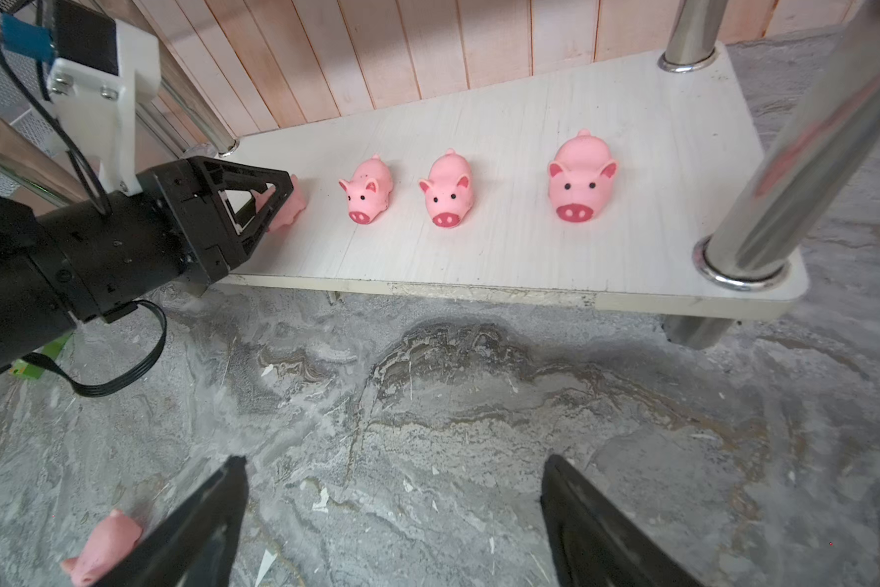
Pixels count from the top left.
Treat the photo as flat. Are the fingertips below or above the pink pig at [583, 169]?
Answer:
The fingertips appear below the pink pig at [583, 169] in the photo.
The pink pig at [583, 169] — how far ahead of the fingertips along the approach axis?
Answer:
I'd say 0.124 meters.
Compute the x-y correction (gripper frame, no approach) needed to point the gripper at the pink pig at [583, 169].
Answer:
Move the gripper 0.099 meters to the right and 0.060 meters up.
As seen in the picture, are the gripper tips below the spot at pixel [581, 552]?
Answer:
No.
